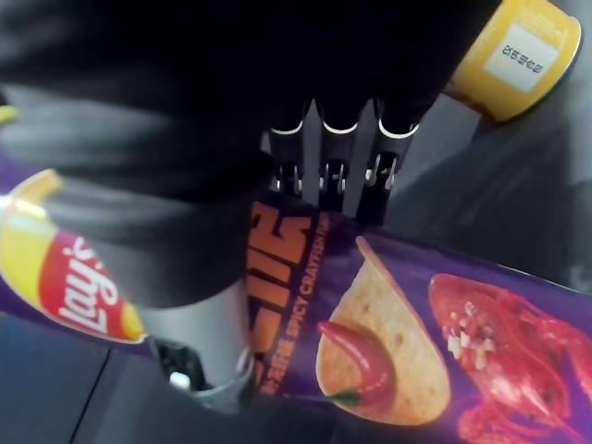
Camera-to-spot at pixel <526, 307> range?
~9.0 centimetres.
what is distance of the spot at pixel <91, 159> to the camera
~4.4 centimetres.
Report the depth value at the spot at pixel <275, 108>.
~5.5 centimetres.
